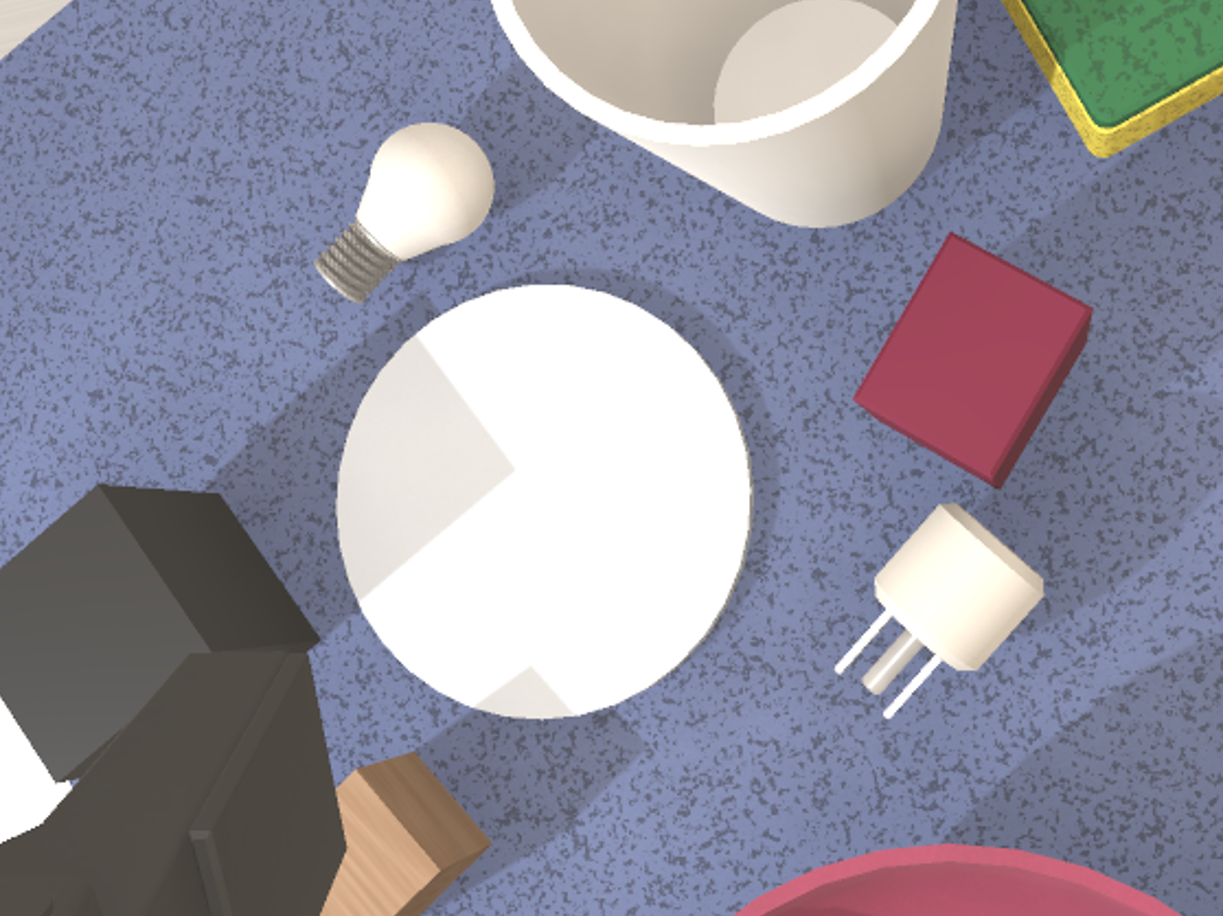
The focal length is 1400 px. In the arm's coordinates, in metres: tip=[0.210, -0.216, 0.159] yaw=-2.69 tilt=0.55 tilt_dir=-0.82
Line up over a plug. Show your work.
Plug: pixel (947, 599)
Going straight down, the gripper lands at: (948, 632)
Error right in the picture ≈ 0.000 m
Error up in the picture ≈ 0.007 m
Picture right, in the arm's axes = (cos(yaw), sin(yaw)) = (cos(-2.69), sin(-2.69)) = (-0.900, -0.436)
Picture up, in the arm's axes = (-sin(yaw), cos(yaw)) = (0.436, -0.900)
Move = error right × picture right + error up × picture up = 0.000 × (-0.900, -0.436) + 0.007 × (0.436, -0.900) = (0.003, -0.006) m
Goal = tip + move = (0.210, -0.216) + (0.003, -0.006) = (0.213, -0.222) m
Length of the move = √(0.003² + (-0.006)²) = 0.007 m
Already lined up (within 0.02 m)? 0.007 < 0.02, so yes
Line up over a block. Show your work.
Block: pixel (976, 360)
Going straight down, the gripper lands at: (948, 632)
Error right in the picture ≈ 0.007 m
Error up in the picture ≈ 0.050 m
Picture right, in the arm's axes = (cos(yaw), sin(yaw)) = (cos(-2.69), sin(-2.69)) = (-0.900, -0.436)
Picture up, in the arm's axes = (-sin(yaw), cos(yaw)) = (0.436, -0.900)
Move = error right × picture right + error up × picture up = 0.007 × (-0.900, -0.436) + 0.050 × (0.436, -0.900) = (0.015, -0.048) m
Goal = tip + move = (0.210, -0.216) + (0.015, -0.048) = (0.225, -0.264) m
Length of the move = √(0.015² + (-0.048)²) = 0.050 m
Already lined up (within 0.02 m)? 0.050 ≥ 0.02, so no
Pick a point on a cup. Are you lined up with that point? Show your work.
Cup: pixel (746, 49)
Going straight down, the gripper lands at: (948, 632)
Error right in the picture ≈ -0.042 m
Error up in the picture ≈ 0.125 m
Picture right, in the arm's axes = (cos(yaw), sin(yaw)) = (cos(-2.69), sin(-2.69)) = (-0.900, -0.436)
Picture up, in the arm's axes = (-sin(yaw), cos(yaw)) = (0.436, -0.900)
Move = error right × picture right + error up × picture up = -0.042 × (-0.900, -0.436) + 0.125 × (0.436, -0.900) = (0.092, -0.094) m
Goal = tip + move = (0.210, -0.216) + (0.092, -0.094) = (0.302, -0.310) m
Length of the move = √(0.092² + (-0.094)²) = 0.132 m
Lined up (within 0.02 m)? 0.132 ≥ 0.02, so no
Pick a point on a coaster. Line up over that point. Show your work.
Coaster: pixel (544, 502)
Going straight down, the gripper lands at: (948, 632)
Error right in the picture ≈ -0.089 m
Error up in the picture ≈ 0.028 m
Picture right, in the arm's axes = (cos(yaw), sin(yaw)) = (cos(-2.69), sin(-2.69)) = (-0.900, -0.436)
Picture up, in the arm's axes = (-sin(yaw), cos(yaw)) = (0.436, -0.900)
Move = error right × picture right + error up × picture up = -0.089 × (-0.900, -0.436) + 0.028 × (0.436, -0.900) = (0.092, 0.014) m
Goal = tip + move = (0.210, -0.216) + (0.092, 0.014) = (0.302, -0.202) m
Length of the move = √(0.092² + 0.014²) = 0.093 m
Already lined up (within 0.02 m)? 0.093 ≥ 0.02, so no
